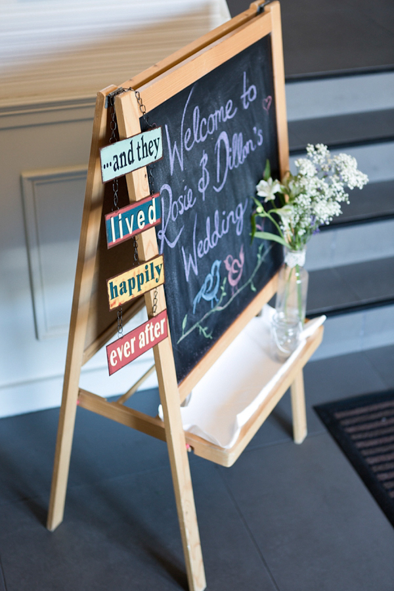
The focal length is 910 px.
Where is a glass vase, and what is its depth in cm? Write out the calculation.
Pixel: (289, 303)
Edges: (283, 359), (296, 250)
Size in pixels = √((296 − 283)² + (359 − 250)²) = 110 px
Actual size ≈ 24.0 cm
Depth = focal length × actual size ÷ size in pixels = 910 × 24.0 ÷ 110 = 198.5 cm
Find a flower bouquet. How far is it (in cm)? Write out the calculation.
Pixel: (301, 218)
Edges: (283, 337), (322, 144)
Size in pixels = √((322 − 283)² + (337 − 144)²) = 197 px
Actual size ≈ 40.4 cm
Depth = focal length × actual size ÷ size in pixels = 910 × 40.4 ÷ 197 = 186.6 cm
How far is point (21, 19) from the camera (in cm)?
190.2
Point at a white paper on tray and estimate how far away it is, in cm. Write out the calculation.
Pixel: (238, 383)
Edges: (196, 434), (321, 316)
Size in pixels = √((321 − 196)² + (434 − 316)²) = 172 px
Actual size ≈ 35.7 cm
Depth = focal length × actual size ÷ size in pixels = 910 × 35.7 ÷ 172 = 188.9 cm
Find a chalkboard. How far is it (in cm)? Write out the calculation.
Pixel: (215, 197)
Edges: (180, 379), (230, 58)
Size in pixels = √((230 − 180)² + (379 − 58)²) = 325 px
Actual size ≈ 61.9 cm
Depth = focal length × actual size ÷ size in pixels = 910 × 61.9 ÷ 325 = 173.3 cm
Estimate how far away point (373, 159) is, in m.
2.620
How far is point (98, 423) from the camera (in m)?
2.284
